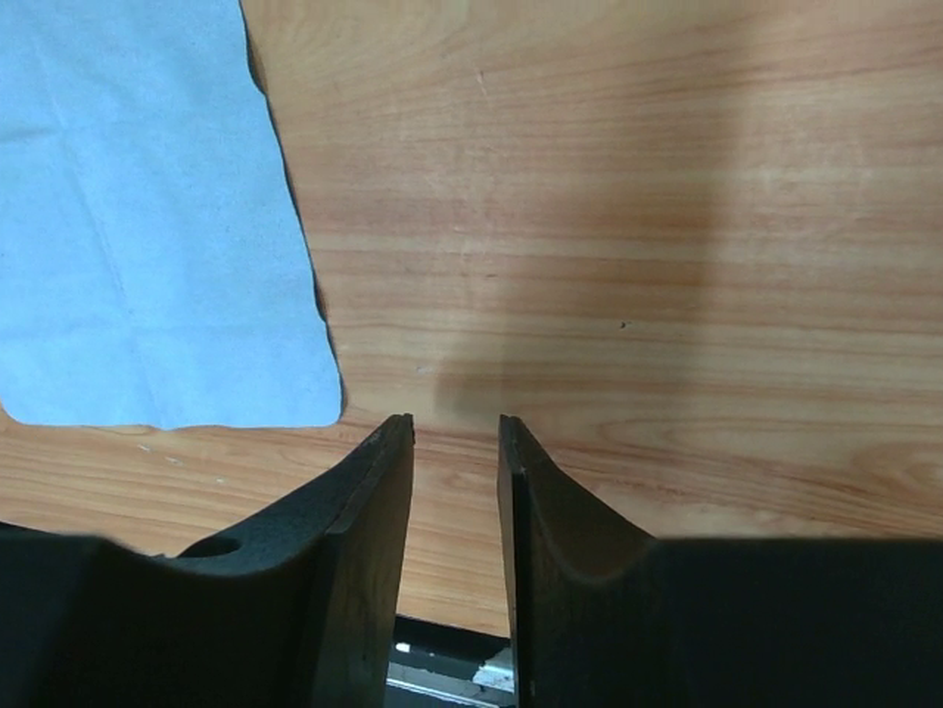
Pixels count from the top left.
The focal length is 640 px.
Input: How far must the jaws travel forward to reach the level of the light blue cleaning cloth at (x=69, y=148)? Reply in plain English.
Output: The gripper's remaining advance to be level with the light blue cleaning cloth at (x=69, y=148) is 63 millimeters.
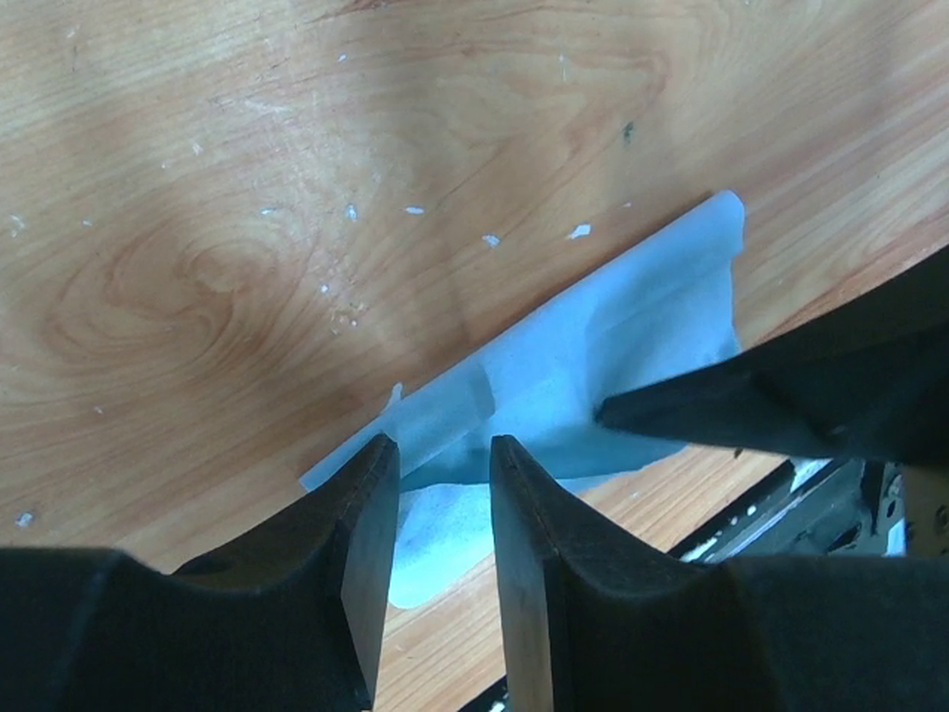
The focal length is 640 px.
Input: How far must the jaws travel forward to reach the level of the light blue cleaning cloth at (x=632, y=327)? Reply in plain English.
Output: The gripper's remaining advance to be level with the light blue cleaning cloth at (x=632, y=327) is 41 millimeters.
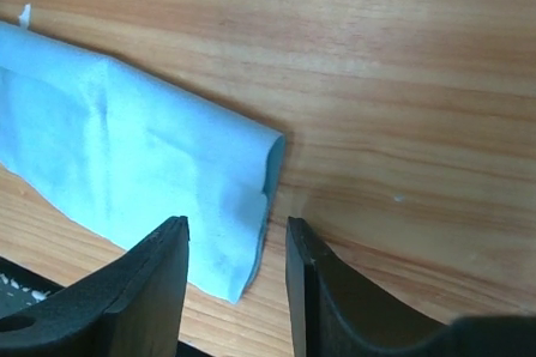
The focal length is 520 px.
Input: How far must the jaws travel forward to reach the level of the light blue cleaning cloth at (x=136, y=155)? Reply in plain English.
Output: The gripper's remaining advance to be level with the light blue cleaning cloth at (x=136, y=155) is 31 millimeters.
